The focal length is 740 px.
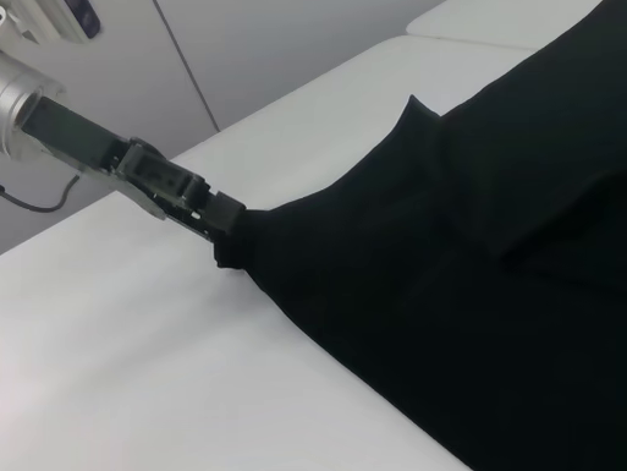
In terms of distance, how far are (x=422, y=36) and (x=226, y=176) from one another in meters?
0.274

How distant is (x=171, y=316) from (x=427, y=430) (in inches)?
9.00

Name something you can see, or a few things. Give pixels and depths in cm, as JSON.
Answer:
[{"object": "grey wall", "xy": [279, 22], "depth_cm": 84.0}, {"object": "shirt", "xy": [498, 302], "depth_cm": 37.7}]

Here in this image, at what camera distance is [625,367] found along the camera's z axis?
0.312 m

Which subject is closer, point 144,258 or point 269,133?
point 144,258

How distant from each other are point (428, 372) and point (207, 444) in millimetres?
118

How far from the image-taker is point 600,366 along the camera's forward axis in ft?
1.040

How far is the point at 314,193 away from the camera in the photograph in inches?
21.76

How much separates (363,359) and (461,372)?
0.180 ft

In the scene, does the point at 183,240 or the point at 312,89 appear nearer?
the point at 183,240

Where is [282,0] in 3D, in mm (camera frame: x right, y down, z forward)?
(-34, -263, 831)

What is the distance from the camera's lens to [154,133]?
856mm

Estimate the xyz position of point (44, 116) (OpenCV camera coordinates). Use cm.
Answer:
(-15.7, -6.9, 43.5)

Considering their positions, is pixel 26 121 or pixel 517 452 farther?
pixel 26 121

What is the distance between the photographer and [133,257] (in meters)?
0.602

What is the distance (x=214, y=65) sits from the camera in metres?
0.843

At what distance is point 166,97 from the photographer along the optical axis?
84.4cm

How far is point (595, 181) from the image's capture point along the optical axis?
1.421 feet
